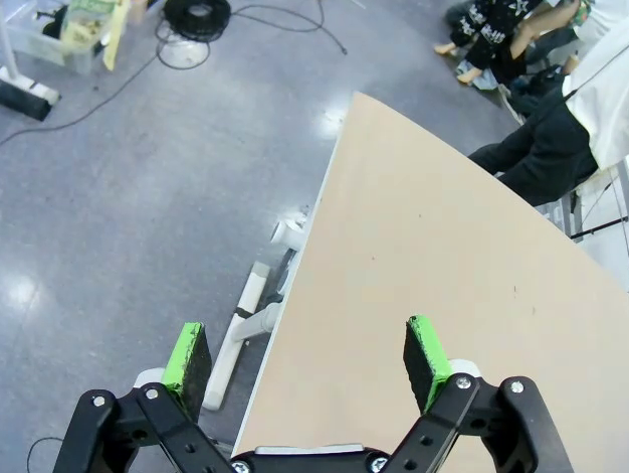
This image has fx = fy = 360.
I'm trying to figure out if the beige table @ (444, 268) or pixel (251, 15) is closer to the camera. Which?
the beige table @ (444, 268)

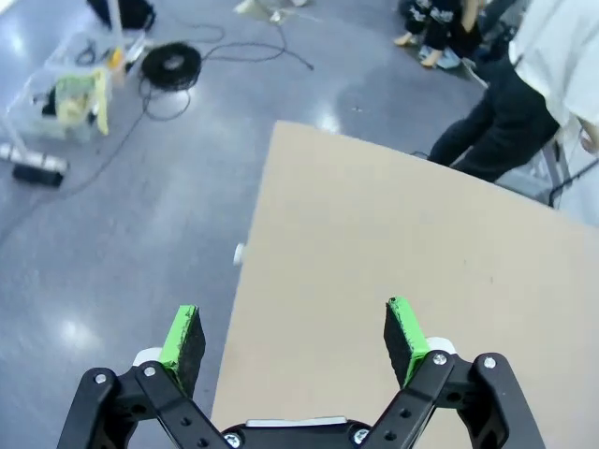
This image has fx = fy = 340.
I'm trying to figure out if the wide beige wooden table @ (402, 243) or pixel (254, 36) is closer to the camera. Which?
the wide beige wooden table @ (402, 243)

